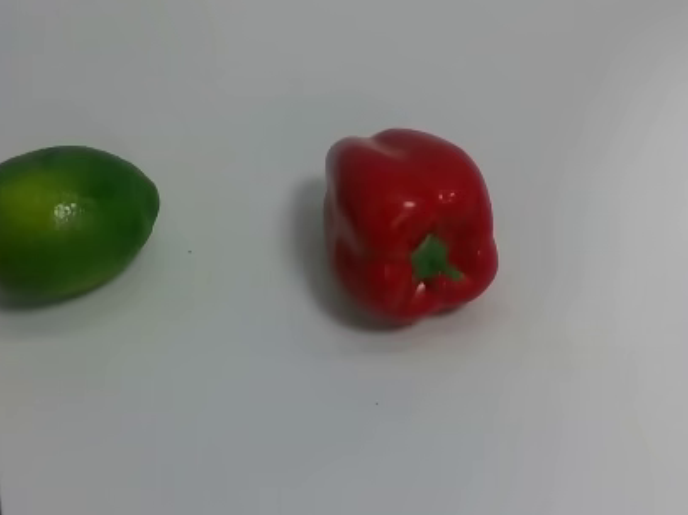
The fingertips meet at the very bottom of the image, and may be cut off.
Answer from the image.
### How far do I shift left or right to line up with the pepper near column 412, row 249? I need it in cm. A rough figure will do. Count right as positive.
2

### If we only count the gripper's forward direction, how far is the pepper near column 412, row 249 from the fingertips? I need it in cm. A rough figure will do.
29

